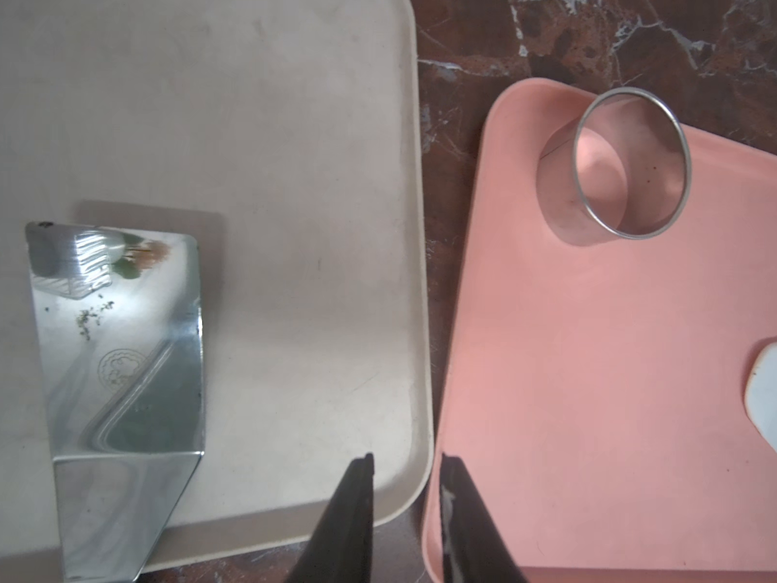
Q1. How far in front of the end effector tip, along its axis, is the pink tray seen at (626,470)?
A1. 7.3cm.

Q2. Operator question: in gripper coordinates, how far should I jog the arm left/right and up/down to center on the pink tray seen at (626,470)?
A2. 14.0cm to the right and 10.0cm down.

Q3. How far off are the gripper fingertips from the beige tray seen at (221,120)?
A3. 16.8cm.

